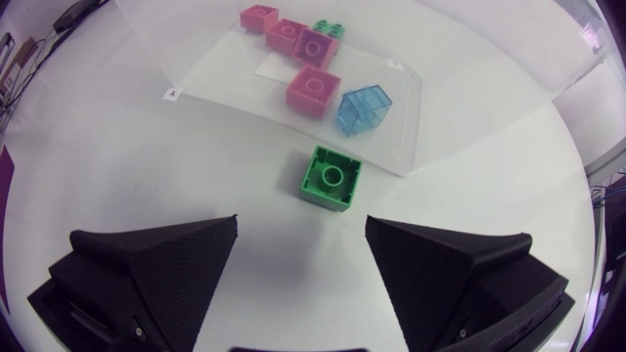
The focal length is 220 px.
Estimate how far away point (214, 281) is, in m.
0.079
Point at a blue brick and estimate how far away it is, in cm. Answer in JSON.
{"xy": [366, 103], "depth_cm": 15.0}
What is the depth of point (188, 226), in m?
0.073
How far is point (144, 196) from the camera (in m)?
0.140
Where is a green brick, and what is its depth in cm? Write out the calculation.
Position in the image: (331, 177)
Edge pixels: (307, 171), (355, 188)
Size in the image = √((355 - 307)² + (188 - 171)²) = 51 px
True size ≈ 3.3 cm
Depth = focal length · true size / size in the image = 220 · 3.3 / 51 = 14.2 cm
